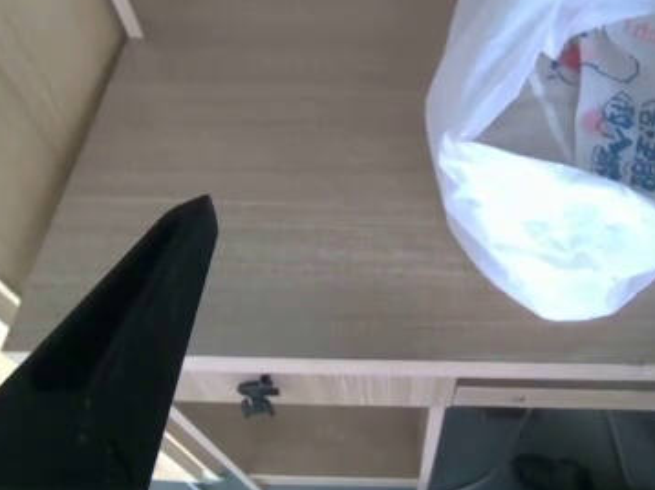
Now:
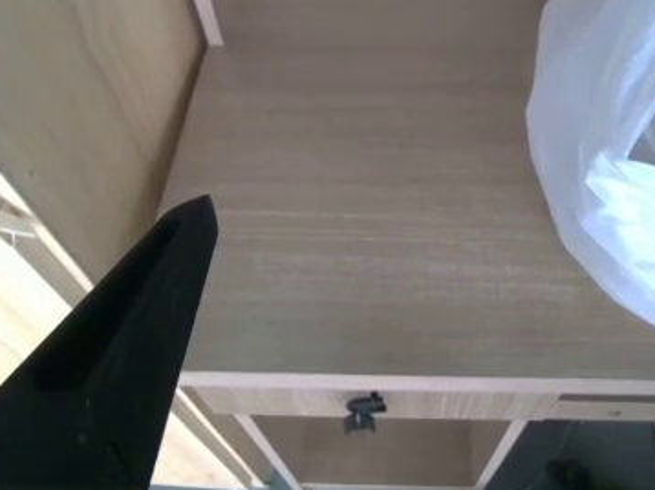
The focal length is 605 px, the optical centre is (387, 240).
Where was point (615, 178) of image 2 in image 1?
[461, 159]
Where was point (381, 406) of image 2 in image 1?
[272, 390]
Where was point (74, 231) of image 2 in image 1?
out of view
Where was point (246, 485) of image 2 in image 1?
[196, 477]
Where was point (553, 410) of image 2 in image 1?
[457, 396]
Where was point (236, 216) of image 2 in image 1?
[139, 204]
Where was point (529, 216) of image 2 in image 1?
[425, 203]
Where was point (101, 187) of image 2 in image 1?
out of view
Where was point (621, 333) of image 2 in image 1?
[502, 317]
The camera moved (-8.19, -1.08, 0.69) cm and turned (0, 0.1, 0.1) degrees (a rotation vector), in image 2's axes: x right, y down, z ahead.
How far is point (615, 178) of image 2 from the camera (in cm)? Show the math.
Match in image 1: (461, 159)
Lens distortion: small
Without the rotation = (461, 159) rotated by (0, -0.1, -0.1) degrees = (460, 159)
Parallax in x = 460 − 615 = -155 px
Pixels from centre = 460 − 387 = 73 px
Depth = (focal length × move right − pixels from centre × move ahead) ÷ parallax = (605 × (-8.19) − 73 × 0.69) ÷ (-155) = (-4954.95 − 50.37) ÷ (-155) = -5005.32 ÷ (-155) = 32.3 cm
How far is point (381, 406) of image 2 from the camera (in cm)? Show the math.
Match in image 1: (272, 390)
Lens distortion: small
Without the rotation = (272, 390) rotated by (0, -0.1, -0.1) degrees = (271, 390)
Parallax in x = 271 − 381 = -110 px
Pixels from centre = 271 − 387 = -116 px
Depth = (focal length × move right − pixels from centre × move ahead) ÷ parallax = (605 × (-8.19) − (-116) × 0.69) ÷ (-110) = (-4954.95 − (-80.04)) ÷ (-110) = -4874.91 ÷ (-110) = 44.3 cm
